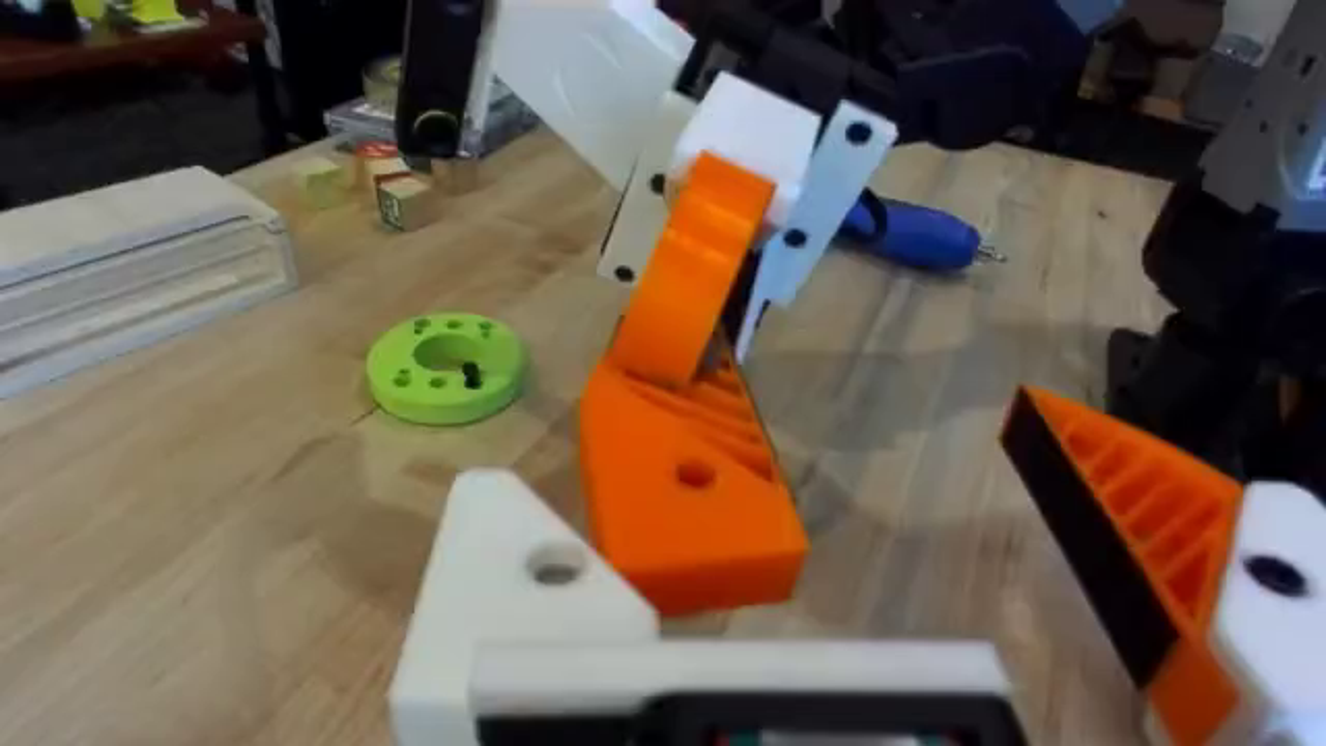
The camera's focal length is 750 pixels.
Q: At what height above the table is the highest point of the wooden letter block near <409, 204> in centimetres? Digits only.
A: 3.0
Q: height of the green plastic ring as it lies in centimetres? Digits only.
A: 2.4
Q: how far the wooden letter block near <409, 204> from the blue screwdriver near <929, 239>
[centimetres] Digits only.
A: 39.9
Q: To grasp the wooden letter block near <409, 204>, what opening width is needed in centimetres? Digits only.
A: 4.3
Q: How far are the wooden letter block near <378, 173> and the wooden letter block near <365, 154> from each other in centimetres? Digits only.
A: 3.9
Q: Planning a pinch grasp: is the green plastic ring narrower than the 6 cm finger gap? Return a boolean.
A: False
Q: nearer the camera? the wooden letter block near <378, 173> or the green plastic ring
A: green plastic ring
